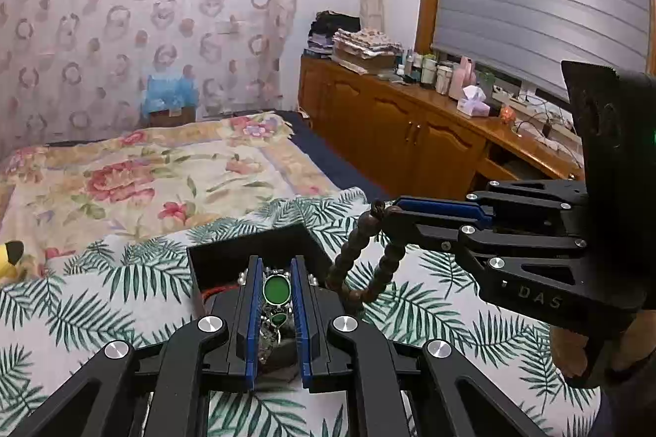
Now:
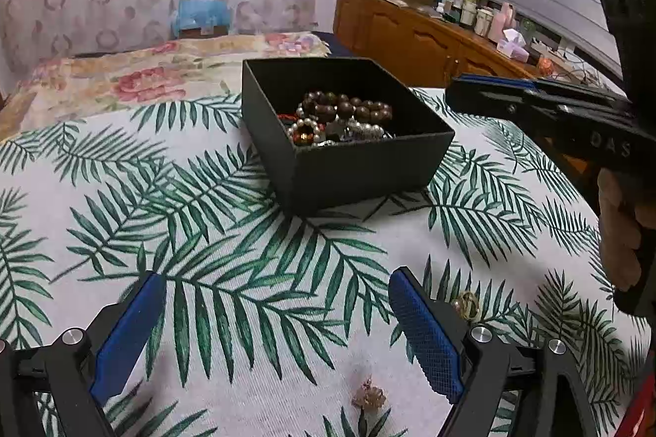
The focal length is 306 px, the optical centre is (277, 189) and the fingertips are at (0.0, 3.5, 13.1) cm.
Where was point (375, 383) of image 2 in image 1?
out of view
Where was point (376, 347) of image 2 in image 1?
out of view
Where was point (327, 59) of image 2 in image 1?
[262, 233]
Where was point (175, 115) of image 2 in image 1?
[139, 282]
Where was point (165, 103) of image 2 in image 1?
[130, 262]
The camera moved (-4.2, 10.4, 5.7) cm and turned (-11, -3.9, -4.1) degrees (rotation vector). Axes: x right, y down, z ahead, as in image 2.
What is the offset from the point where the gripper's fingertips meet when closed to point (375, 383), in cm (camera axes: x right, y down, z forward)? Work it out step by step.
Same point in image 1: out of view, so can't triangulate
Estimated depth ≈ 12.6 cm
Right of the camera ≈ 5.0 cm
Down from the camera ≈ 9.8 cm
From the fingertips = (right, down, depth) − fingertips = (5.0, 9.8, 12.6) − (0.0, 3.5, 13.1) = (5.0, 6.3, -0.5) cm
Is that point where the fingertips would close? no
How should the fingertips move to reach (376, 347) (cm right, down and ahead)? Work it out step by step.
Same point in image 1: out of view, so can't triangulate
Estimated depth ≈ 14.1 cm
Right of the camera ≈ 5.3 cm
Down from the camera ≈ 8.4 cm
From the fingertips = (right, down, depth) − fingertips = (5.3, 8.4, 14.1) − (0.0, 3.5, 13.1) = (5.3, 4.9, 1.0) cm
Is that point where the fingertips would close? no
